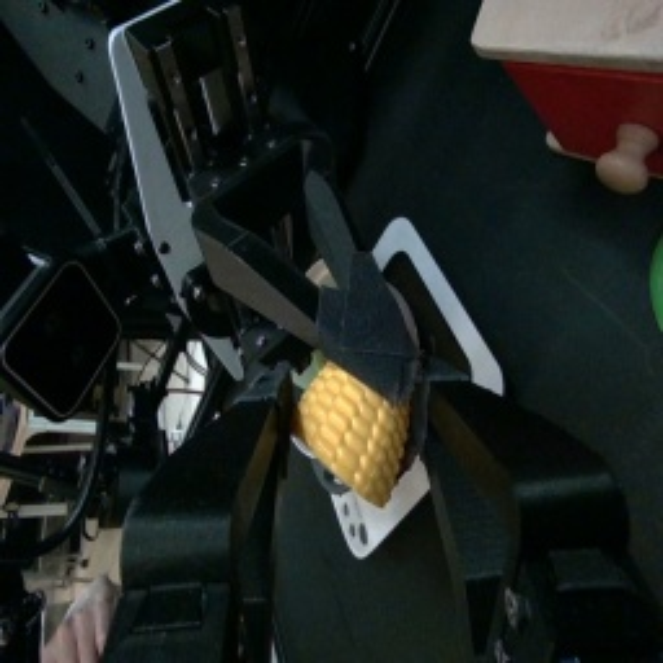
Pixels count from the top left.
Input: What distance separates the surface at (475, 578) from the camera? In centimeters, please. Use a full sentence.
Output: The range from the camera to the surface at (475, 578) is 10.1 centimeters.
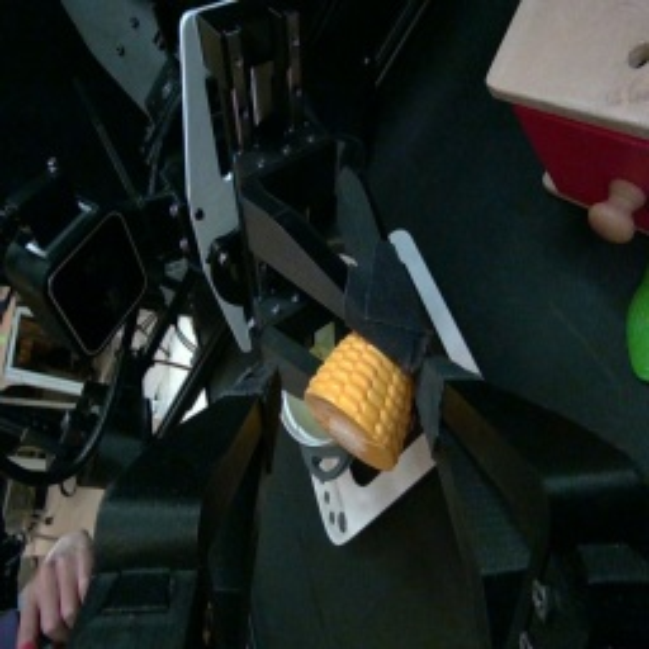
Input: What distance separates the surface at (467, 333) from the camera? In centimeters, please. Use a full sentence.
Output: The range from the camera to the surface at (467, 333) is 35.6 centimeters.
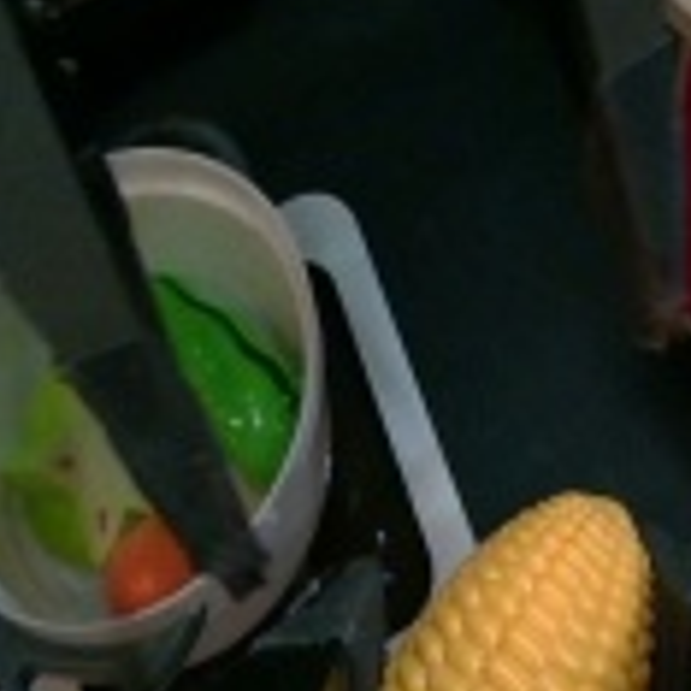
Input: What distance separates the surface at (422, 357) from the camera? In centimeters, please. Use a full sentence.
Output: The range from the camera to the surface at (422, 357) is 39.0 centimeters.
